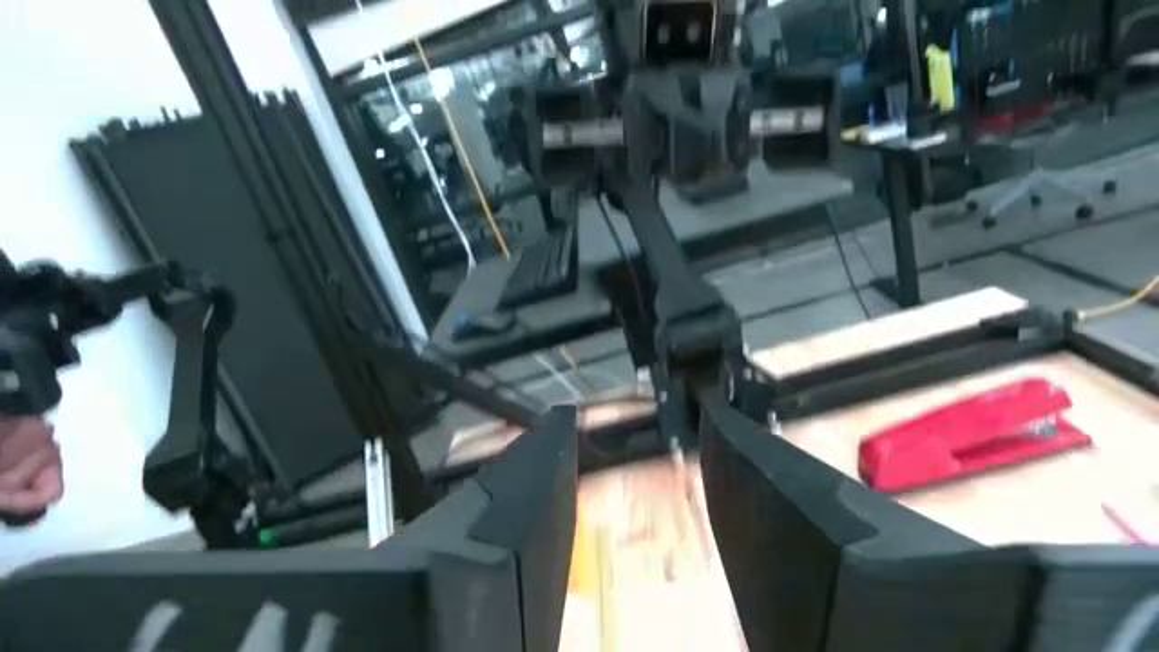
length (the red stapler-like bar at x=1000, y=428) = 16.0cm.
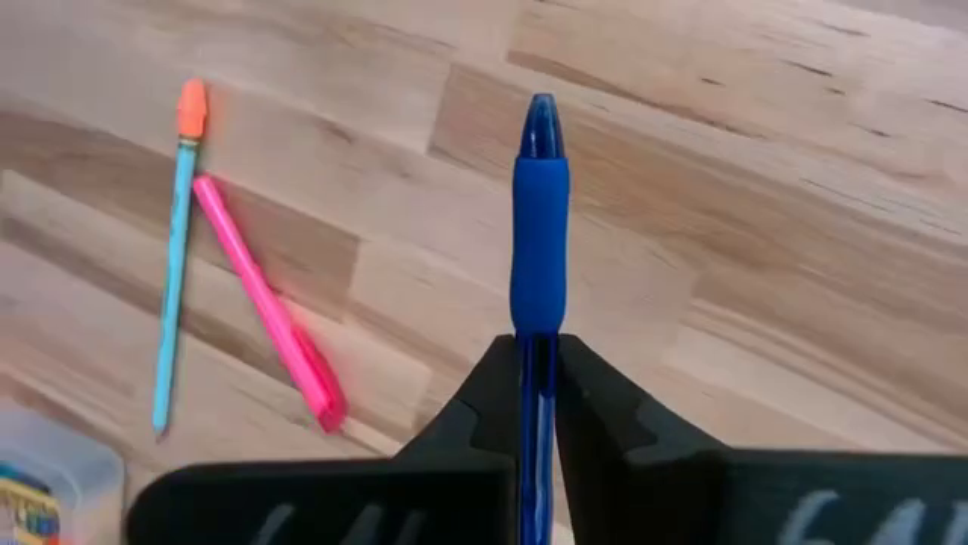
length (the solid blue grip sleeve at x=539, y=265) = 3.2cm.
